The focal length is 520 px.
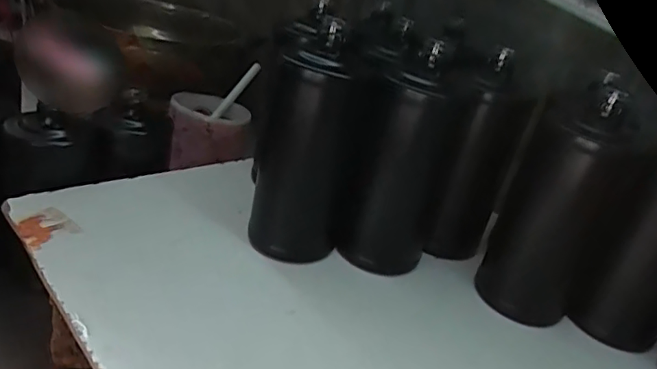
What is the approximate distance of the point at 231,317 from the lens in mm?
454

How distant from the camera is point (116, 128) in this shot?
51.4cm

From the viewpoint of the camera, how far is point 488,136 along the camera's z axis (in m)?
0.457

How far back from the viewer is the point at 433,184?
464mm

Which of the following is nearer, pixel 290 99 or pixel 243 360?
pixel 290 99

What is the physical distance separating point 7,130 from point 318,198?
28.5 centimetres

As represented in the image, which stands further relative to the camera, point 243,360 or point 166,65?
point 166,65

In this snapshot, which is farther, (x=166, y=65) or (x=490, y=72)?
(x=166, y=65)

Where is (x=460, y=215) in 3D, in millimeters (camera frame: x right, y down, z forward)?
(122, 28, 483)

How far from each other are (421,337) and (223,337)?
0.566 ft

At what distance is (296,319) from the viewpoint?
45.1cm

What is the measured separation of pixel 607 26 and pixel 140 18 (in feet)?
2.294

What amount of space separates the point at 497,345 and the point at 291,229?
0.671 feet

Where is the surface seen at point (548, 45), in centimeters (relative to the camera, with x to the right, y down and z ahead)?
(26.6, -16.8, 63.0)

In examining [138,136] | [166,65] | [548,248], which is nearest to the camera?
[548,248]

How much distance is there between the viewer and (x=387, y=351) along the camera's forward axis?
0.455 m

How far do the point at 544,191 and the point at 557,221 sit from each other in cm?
2.7

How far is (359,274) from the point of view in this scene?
17.79 inches

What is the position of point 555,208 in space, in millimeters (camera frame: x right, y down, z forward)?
(180, 19, 412)

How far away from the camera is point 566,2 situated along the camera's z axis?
22.17 inches

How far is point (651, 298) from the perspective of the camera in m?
0.419

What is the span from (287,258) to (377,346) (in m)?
0.110

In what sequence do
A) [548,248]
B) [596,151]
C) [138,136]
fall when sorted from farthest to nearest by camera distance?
[138,136] → [548,248] → [596,151]
